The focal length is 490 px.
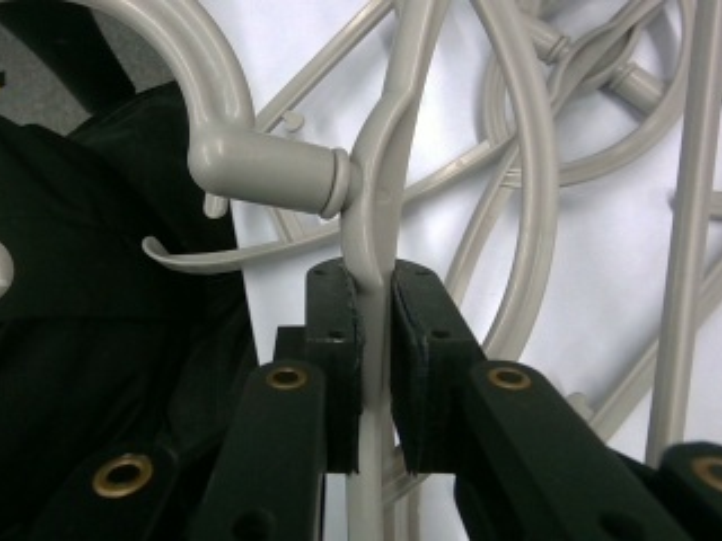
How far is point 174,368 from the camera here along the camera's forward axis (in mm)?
328

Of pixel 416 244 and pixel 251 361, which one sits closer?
pixel 416 244

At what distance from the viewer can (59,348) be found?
0.259 m

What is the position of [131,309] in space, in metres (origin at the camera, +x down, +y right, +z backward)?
(0.024, -0.142, -0.294)

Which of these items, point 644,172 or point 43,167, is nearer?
point 644,172

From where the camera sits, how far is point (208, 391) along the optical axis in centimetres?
33.5

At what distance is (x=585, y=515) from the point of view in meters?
0.049

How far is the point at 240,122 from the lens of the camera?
82 millimetres

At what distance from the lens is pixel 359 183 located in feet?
0.295

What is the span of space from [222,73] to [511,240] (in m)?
0.166

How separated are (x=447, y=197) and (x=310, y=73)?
0.087 meters

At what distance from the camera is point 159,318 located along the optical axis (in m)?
0.309

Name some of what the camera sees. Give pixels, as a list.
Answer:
- grey plastic hanger (377, 190)

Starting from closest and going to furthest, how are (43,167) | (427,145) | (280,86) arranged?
(427,145) < (280,86) < (43,167)

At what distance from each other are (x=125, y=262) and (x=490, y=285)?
0.220 m

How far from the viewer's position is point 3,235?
0.829 ft

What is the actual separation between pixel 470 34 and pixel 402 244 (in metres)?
0.112

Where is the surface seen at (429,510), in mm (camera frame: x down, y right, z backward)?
(97, 27, -200)
